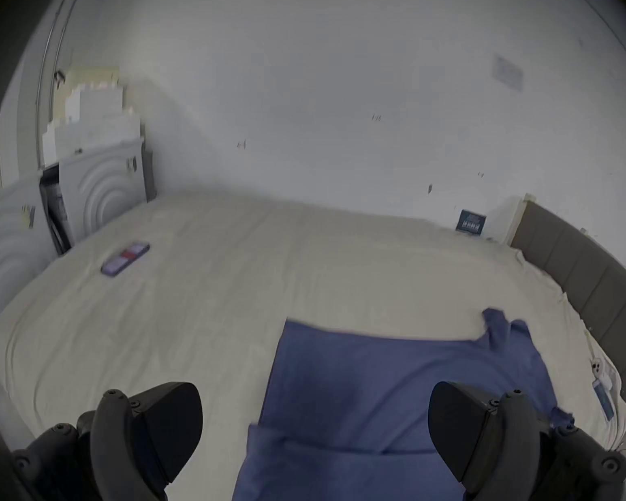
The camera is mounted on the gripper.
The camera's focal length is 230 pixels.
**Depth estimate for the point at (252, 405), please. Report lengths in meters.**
0.273 m, roughly.

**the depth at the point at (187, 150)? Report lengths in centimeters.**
Maybe 112.0 cm.

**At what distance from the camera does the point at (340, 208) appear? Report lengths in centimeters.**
About 118.5 cm.

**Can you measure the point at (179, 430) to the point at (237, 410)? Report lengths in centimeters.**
They're about 26.6 cm apart.

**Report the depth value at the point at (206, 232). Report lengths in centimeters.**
It's roughly 72.7 cm from the lens.

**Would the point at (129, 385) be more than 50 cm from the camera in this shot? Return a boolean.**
false

